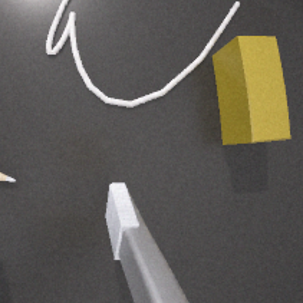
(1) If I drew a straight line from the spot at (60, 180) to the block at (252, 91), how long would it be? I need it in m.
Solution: ~0.11 m.
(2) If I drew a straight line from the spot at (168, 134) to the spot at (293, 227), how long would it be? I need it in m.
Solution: ~0.11 m.
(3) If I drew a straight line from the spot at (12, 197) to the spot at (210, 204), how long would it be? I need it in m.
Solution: ~0.12 m.
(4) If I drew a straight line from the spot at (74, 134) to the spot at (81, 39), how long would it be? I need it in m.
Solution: ~0.06 m.
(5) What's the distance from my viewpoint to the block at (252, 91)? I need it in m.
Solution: ~0.16 m.
